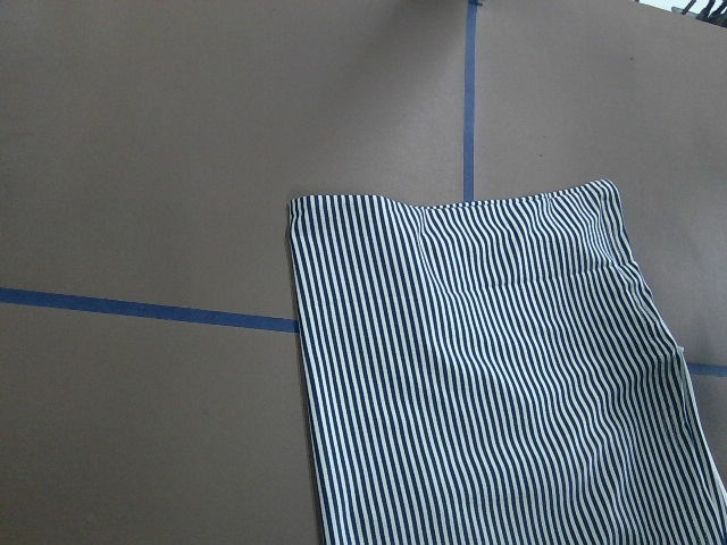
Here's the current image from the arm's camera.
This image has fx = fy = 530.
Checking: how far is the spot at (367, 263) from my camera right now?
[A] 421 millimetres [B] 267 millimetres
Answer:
A
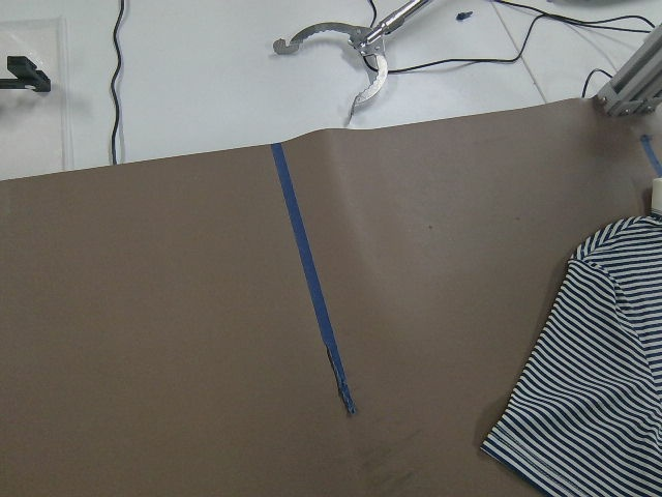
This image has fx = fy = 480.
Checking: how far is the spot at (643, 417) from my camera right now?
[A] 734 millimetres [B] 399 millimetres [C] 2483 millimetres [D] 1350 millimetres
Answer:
B
